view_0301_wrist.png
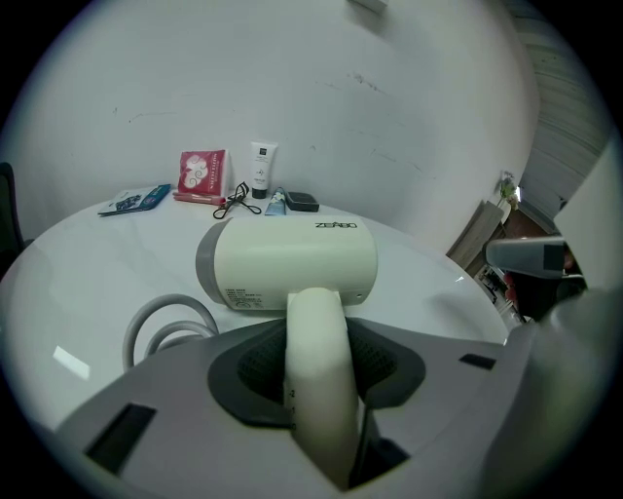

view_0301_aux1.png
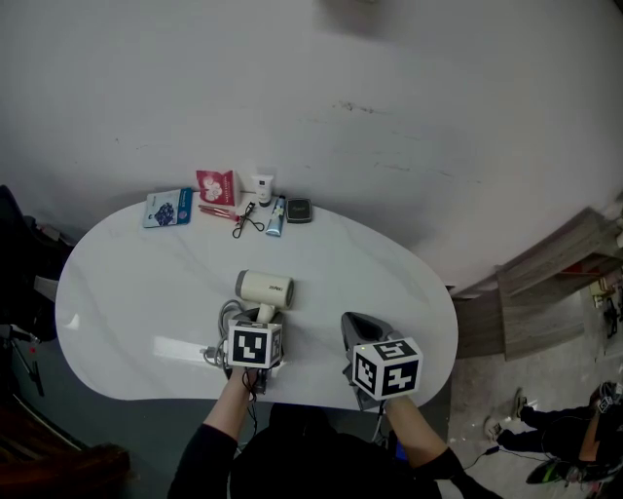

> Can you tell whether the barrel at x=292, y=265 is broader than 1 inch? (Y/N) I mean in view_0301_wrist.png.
Y.
